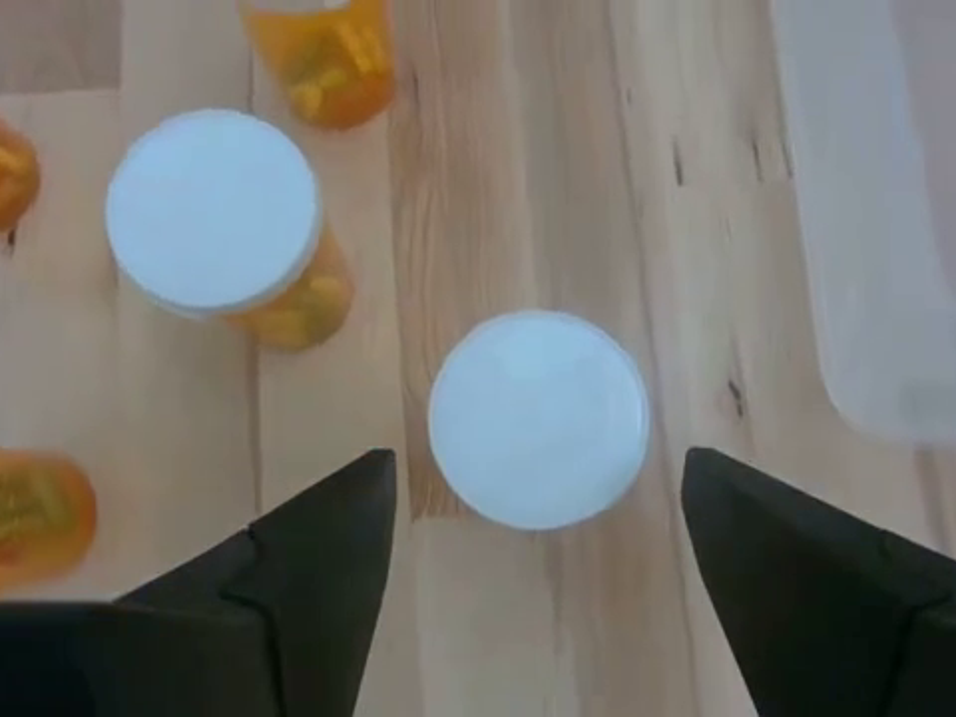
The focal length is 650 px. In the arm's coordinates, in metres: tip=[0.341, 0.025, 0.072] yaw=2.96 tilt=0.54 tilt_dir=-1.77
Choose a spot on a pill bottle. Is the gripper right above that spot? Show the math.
Pill bottle: pixel (538, 417)
Where the gripper would land: (533, 472)
Error right in the picture ~ 0.001 m
Error up in the picture ~ 0.011 m
Picture right, in the arm's axes = (cos(yaw), sin(yaw)) = (cos(2.96), sin(2.96)) = (-0.984, 0.181)
Picture up, in the arm's axes = (-sin(yaw), cos(yaw)) = (-0.181, -0.984)
Move = error right * picture right + error up * picture up = 0.001 * (-0.984, 0.181) + 0.011 * (-0.181, -0.984) = (-0.003, -0.011) m
New position = tip + move = (0.341, 0.025) + (-0.003, -0.011) = (0.338, 0.014) m
Length of the move = sqrt((-0.003)**2 + (-0.011)**2) = 0.011 m
Lined up (within 0.02 m)? 0.011 < 0.02, so yes
